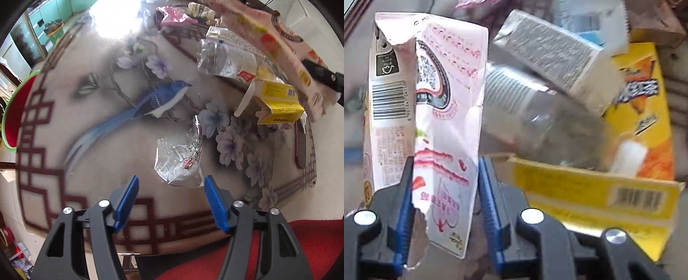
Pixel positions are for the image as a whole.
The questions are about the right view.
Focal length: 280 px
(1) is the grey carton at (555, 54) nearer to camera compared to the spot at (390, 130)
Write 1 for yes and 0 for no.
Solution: 0
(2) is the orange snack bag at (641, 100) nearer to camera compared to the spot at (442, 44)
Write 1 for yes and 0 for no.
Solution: 0
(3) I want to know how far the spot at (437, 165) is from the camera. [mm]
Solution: 101
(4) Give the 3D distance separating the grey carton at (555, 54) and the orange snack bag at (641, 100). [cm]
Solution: 8.1
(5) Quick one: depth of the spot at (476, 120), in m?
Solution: 0.113
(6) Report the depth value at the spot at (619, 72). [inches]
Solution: 8.6
